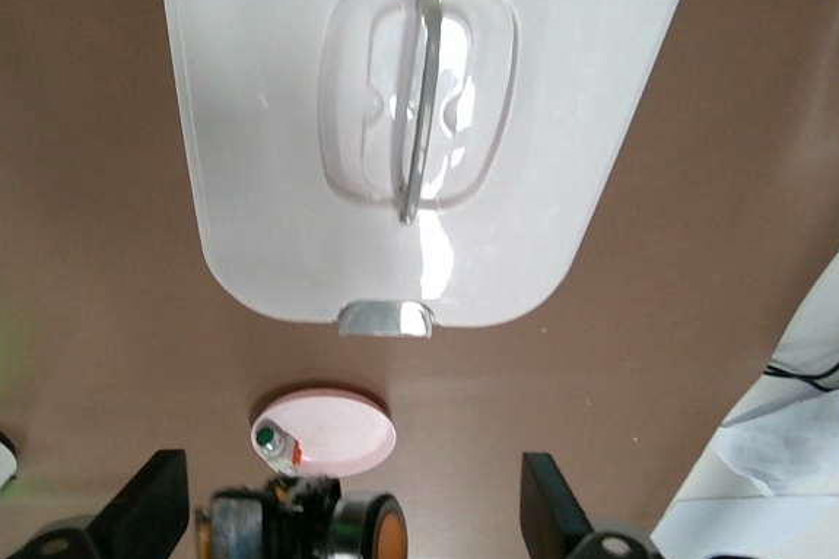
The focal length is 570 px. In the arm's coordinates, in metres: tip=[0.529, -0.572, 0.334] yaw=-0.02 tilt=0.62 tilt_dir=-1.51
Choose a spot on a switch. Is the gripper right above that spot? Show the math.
Switch: at (369, 553)
Where the gripper would land: (349, 158)
Offset right in the picture: about 0.003 m
Offset up in the picture: about -0.053 m
Picture right, in the arm's axes = (cos(yaw), sin(yaw)) = (cos(-0.02), sin(-0.02)) = (1.000, -0.020)
Picture up, in the arm's axes = (-sin(yaw), cos(yaw)) = (0.020, 1.000)
Move = offset right * picture right + offset up * picture up = 0.003 * (1.000, -0.020) + (-0.053) * (0.020, 1.000) = (0.002, -0.053) m
New position = tip + move = (0.529, -0.572) + (0.002, -0.053) = (0.531, -0.625) m
Length of the move = sqrt(0.002^2 + (-0.053)^2) = 0.053 m
Lined up (within 0.02 m)? 0.053 >= 0.02, so no
